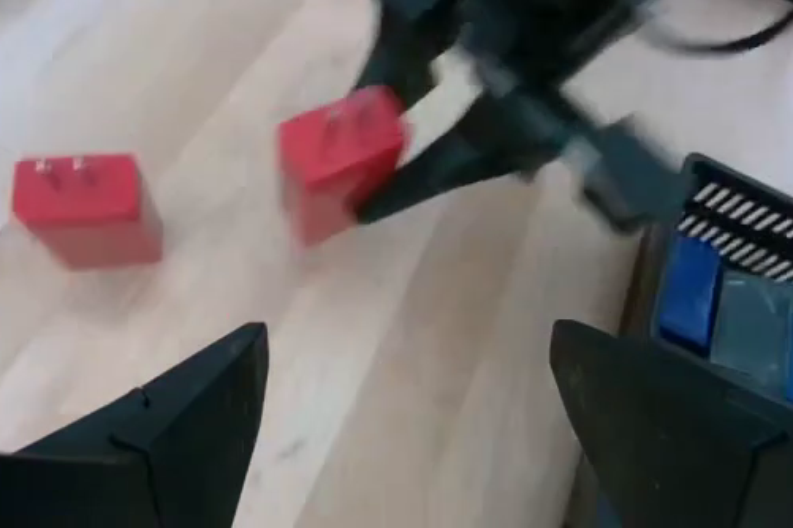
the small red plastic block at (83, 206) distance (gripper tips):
15.3cm
